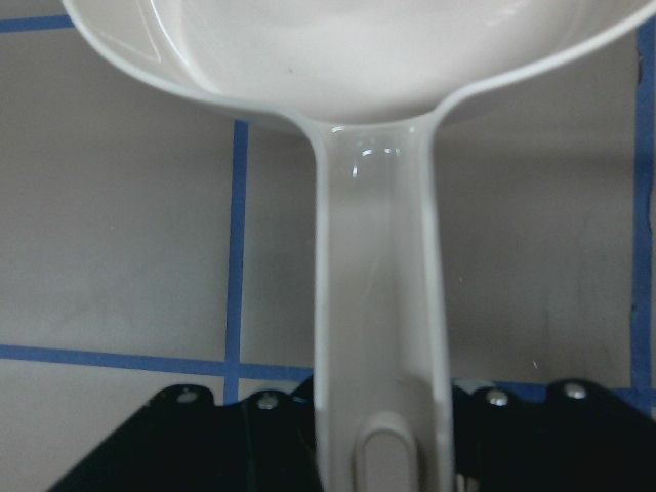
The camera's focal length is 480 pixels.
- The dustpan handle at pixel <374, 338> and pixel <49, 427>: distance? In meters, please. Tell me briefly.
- That's roughly 0.288m.
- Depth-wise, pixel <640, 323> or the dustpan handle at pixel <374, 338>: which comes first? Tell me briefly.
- The dustpan handle at pixel <374, 338> is nearer.
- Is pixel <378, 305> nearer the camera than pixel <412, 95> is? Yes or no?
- Yes
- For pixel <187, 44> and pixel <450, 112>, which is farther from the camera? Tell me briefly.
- It would be pixel <187, 44>.
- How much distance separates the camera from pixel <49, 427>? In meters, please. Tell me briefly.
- It's 0.318m away.
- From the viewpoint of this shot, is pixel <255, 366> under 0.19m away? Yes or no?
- No
